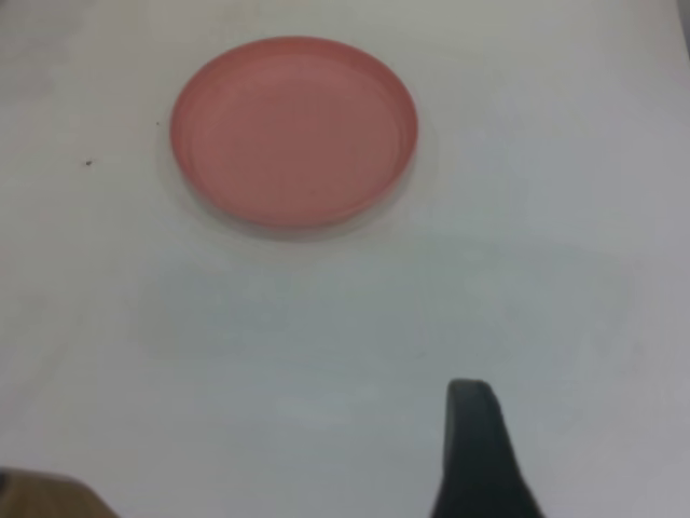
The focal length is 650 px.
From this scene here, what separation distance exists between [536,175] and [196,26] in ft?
1.16

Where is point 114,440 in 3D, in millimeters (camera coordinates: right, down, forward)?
(-145, 114, 427)

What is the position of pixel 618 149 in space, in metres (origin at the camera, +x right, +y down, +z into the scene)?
(0.241, -0.099, 0.570)

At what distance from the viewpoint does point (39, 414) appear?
17.11 inches

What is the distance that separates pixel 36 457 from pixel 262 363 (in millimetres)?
153

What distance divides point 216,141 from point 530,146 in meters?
0.27

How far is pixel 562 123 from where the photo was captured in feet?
1.92

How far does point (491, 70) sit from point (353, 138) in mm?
163

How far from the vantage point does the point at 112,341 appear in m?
0.46

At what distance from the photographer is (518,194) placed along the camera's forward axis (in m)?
0.54

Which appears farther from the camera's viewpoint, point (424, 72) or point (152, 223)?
point (424, 72)

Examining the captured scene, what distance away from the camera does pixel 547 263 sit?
1.661ft

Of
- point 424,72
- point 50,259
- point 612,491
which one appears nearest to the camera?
point 612,491

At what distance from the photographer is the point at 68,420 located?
433mm

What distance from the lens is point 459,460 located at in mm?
95

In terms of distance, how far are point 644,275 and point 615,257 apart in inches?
0.97

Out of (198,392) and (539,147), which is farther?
(539,147)

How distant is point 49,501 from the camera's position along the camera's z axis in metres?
0.40

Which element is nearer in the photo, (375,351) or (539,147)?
(375,351)

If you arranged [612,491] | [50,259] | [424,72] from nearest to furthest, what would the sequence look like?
[612,491], [50,259], [424,72]

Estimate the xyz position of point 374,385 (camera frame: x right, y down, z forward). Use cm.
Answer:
(2.4, 8.3, 45.1)

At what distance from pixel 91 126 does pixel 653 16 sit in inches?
21.96

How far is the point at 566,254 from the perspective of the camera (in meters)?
0.51
